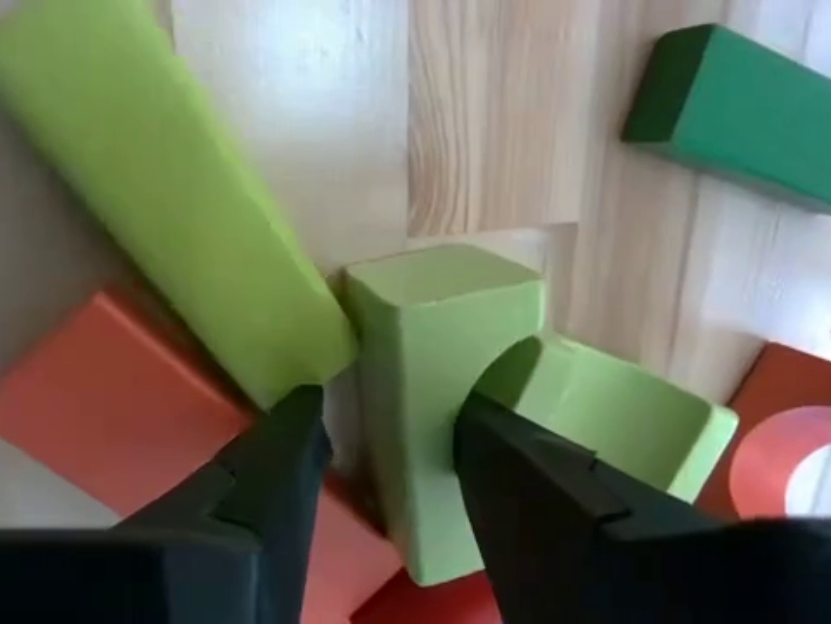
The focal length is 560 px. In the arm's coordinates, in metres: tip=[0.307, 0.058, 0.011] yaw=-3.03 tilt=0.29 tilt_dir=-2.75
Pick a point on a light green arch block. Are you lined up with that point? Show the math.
Light green arch block: at (438, 399)
Going straight down, the gripper lands at: (390, 409)
Gap right in the image ~ 0.004 m
Gap up in the image ~ 0.008 m
Image right, in the arm's axes = (cos(yaw), sin(yaw)) = (cos(-3.03), sin(-3.03)) = (-0.994, -0.111)
Image up, in the arm's axes = (-sin(yaw), cos(yaw)) = (0.111, -0.994)
Move = gap right * image right + gap up * image up = 0.004 * (-0.994, -0.111) + 0.008 * (0.111, -0.994) = (-0.003, -0.008) m
New position = tip + move = (0.307, 0.058) + (-0.003, -0.008) = (0.304, 0.050) m
Distance to move = sqrt((-0.003)**2 + (-0.008)**2) = 0.009 m
Lined up (within 0.02 m)? 0.009 < 0.02, so yes
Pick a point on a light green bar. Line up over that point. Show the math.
Light green bar: at (161, 193)
Going straight down, the gripper lands at: (390, 409)
Gap right in the image ~ -0.039 m
Gap up in the image ~ 0.042 m
Image right, in the arm's axes = (cos(yaw), sin(yaw)) = (cos(-3.03), sin(-3.03)) = (-0.994, -0.111)
Image up, in the arm's axes = (-sin(yaw), cos(yaw)) = (0.111, -0.994)
Move = gap right * image right + gap up * image up = -0.039 * (-0.994, -0.111) + 0.042 * (0.111, -0.994) = (0.043, -0.037) m
New position = tip + move = (0.307, 0.058) + (0.043, -0.037) = (0.350, 0.021) m
Distance to move = sqrt(0.043**2 + (-0.037)**2) = 0.057 m
Lined up to begin with (within 0.02 m)? 0.057 >= 0.02, so no
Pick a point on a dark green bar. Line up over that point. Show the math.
Dark green bar: at (767, 122)
Going straight down, the gripper lands at: (390, 409)
Gap right in the image ~ 0.087 m
Gap up in the image ~ 0.055 m
Image right, in the arm's axes = (cos(yaw), sin(yaw)) = (cos(-3.03), sin(-3.03)) = (-0.994, -0.111)
Image up, in the arm's axes = (-sin(yaw), cos(yaw)) = (0.111, -0.994)
Move = gap right * image right + gap up * image up = 0.087 * (-0.994, -0.111) + 0.055 * (0.111, -0.994) = (-0.080, -0.064) m
New position = tip + move = (0.307, 0.058) + (-0.080, -0.064) = (0.227, -0.006) m
Distance to move = sqrt((-0.080)**2 + (-0.064)**2) = 0.102 m
Lined up to begin with (within 0.02 m)? 0.102 >= 0.02, so no
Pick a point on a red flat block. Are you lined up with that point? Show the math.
Red flat block: at (103, 408)
Going straight down, the gripper lands at: (390, 409)
Gap right in the image ~ -0.052 m
Gap up in the image ~ 0.007 m
Image right, in the arm's axes = (cos(yaw), sin(yaw)) = (cos(-3.03), sin(-3.03)) = (-0.994, -0.111)
Image up, in the arm's axes = (-sin(yaw), cos(yaw)) = (0.111, -0.994)
Move = gap right * image right + gap up * image up = -0.052 * (-0.994, -0.111) + 0.007 * (0.111, -0.994) = (0.052, -0.001) m
New position = tip + move = (0.307, 0.058) + (0.052, -0.001) = (0.359, 0.057) m
Distance to move = sqrt(0.052**2 + (-0.001)**2) = 0.052 m
Lined up (within 0.02 m)? 0.052 >= 0.02, so no
